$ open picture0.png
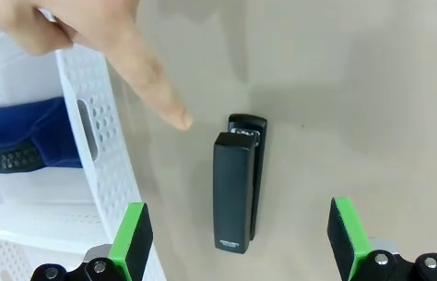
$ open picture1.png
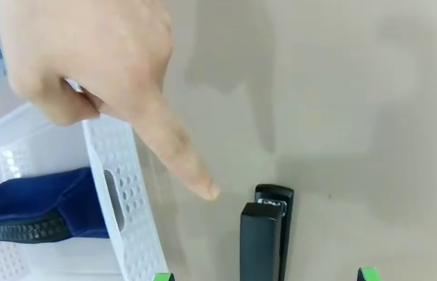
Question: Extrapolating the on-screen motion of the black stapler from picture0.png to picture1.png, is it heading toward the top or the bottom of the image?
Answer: The bottom

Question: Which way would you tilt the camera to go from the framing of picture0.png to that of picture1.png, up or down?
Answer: Up

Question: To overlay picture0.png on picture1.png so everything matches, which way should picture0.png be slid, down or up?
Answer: Down

